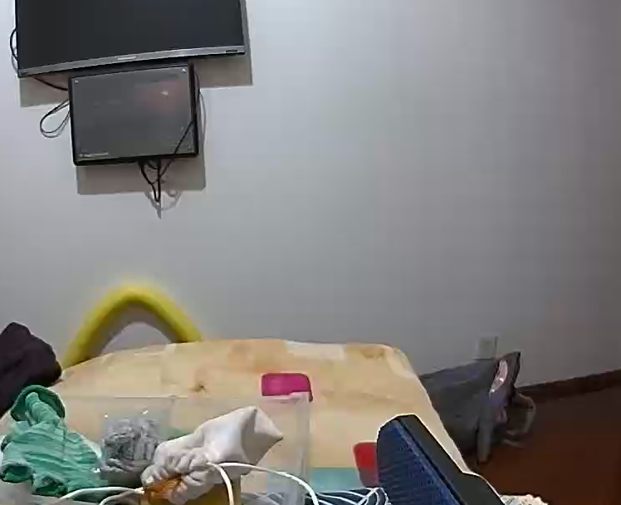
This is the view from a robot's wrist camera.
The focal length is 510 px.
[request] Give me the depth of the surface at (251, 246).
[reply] Close to 164.8 cm.
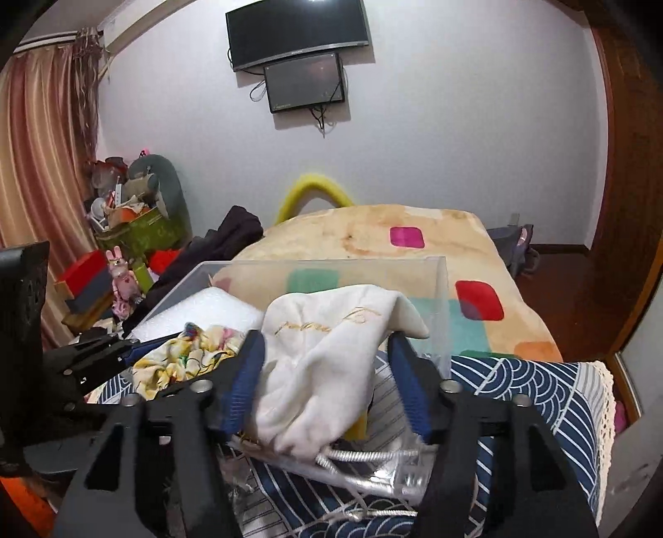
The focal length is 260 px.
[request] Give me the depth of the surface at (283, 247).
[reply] Close to 57.8 cm.
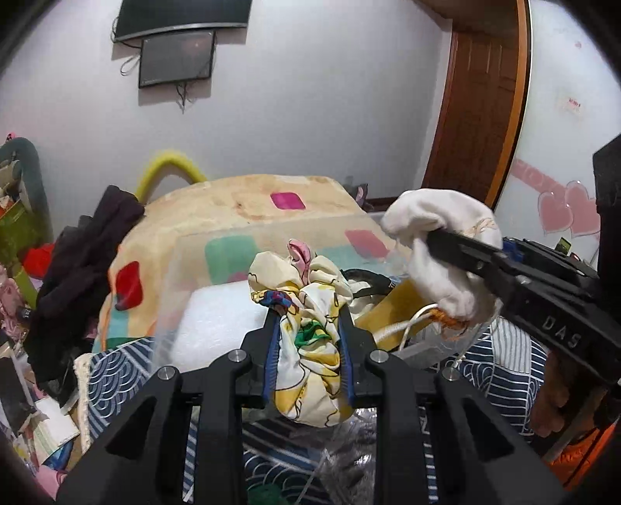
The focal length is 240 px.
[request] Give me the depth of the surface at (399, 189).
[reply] Close to 213.9 cm.
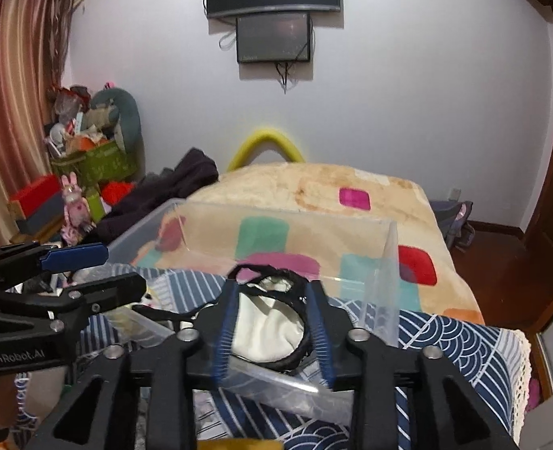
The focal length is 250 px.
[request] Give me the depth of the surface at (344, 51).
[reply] Close to 107.2 cm.
